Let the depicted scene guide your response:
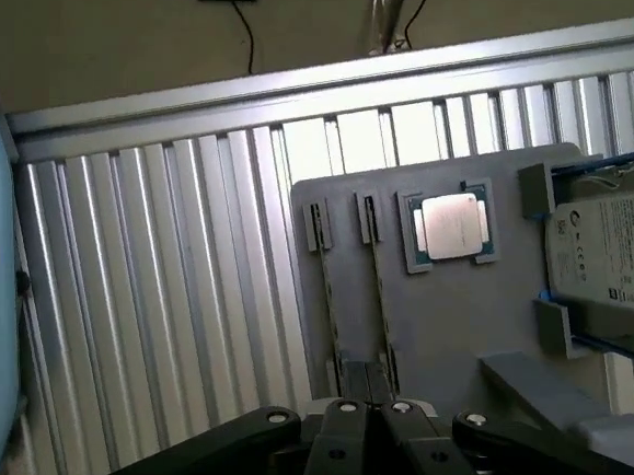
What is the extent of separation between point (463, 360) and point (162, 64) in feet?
3.91

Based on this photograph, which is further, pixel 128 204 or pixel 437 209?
pixel 128 204

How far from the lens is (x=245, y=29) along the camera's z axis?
1200mm

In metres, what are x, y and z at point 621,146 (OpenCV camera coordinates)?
(0.224, -0.067, 0.310)

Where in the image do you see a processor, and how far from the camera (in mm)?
[451, 226], 292 mm

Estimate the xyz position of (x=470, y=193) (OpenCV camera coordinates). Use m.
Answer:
(0.106, -0.031, 0.296)

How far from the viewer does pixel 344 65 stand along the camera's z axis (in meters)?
0.32

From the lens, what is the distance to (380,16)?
118.3 cm

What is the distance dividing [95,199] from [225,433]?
282mm

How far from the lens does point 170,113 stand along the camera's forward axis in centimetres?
32.7

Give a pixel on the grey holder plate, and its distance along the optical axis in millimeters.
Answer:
[439,346], 305 millimeters

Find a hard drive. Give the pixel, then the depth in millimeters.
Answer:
(620, 252), 221 millimeters

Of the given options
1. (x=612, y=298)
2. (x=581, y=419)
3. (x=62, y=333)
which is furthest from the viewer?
(x=62, y=333)

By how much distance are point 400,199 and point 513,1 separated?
1.17 m

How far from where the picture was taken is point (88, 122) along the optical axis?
0.32m

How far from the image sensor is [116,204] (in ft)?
1.06

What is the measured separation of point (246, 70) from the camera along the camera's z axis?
1197 millimetres

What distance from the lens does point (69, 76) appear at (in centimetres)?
122.2

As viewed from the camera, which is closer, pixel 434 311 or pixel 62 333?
pixel 434 311

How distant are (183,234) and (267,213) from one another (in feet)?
0.22
